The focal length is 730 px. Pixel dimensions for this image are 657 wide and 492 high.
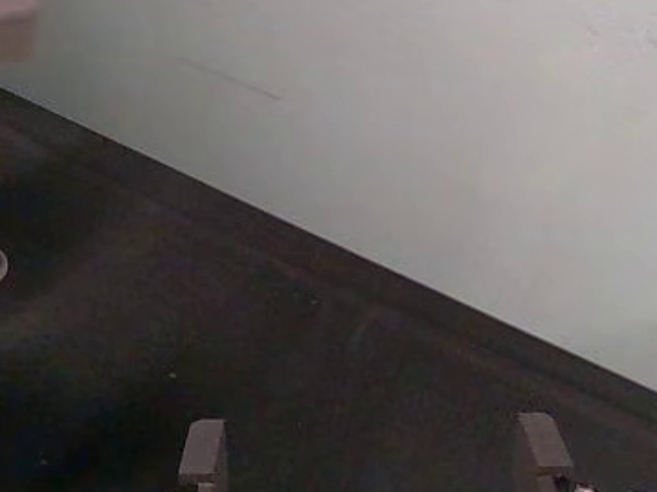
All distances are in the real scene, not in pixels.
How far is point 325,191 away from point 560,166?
0.238 metres

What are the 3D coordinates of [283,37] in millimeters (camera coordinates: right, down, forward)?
(-44, -207, 700)

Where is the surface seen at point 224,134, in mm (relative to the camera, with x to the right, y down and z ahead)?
(-111, -120, 769)

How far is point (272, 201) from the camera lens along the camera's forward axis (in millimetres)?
788

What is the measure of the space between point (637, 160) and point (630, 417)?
0.342 metres

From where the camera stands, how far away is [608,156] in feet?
2.158

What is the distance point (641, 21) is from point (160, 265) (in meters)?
0.468

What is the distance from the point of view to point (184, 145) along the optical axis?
2.592ft

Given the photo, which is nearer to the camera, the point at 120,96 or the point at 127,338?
the point at 127,338

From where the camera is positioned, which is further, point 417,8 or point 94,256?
point 417,8

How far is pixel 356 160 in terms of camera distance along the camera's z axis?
2.413 feet

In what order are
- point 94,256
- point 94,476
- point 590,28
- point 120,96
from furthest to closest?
point 120,96, point 590,28, point 94,256, point 94,476

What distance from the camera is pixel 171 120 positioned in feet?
2.560

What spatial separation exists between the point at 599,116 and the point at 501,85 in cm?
9.1

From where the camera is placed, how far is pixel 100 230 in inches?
14.55

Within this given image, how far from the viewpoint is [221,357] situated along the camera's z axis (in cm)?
32.8

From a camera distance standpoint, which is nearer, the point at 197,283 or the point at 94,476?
the point at 94,476

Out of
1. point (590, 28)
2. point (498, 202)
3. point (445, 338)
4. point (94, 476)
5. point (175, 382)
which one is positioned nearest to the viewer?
point (94, 476)

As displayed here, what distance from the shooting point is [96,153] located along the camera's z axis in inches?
16.71

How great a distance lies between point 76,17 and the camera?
0.759m

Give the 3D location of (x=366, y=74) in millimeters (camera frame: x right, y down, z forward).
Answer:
(37, -168, 693)

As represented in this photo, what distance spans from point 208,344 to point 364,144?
430 mm

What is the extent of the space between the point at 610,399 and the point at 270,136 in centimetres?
46.4
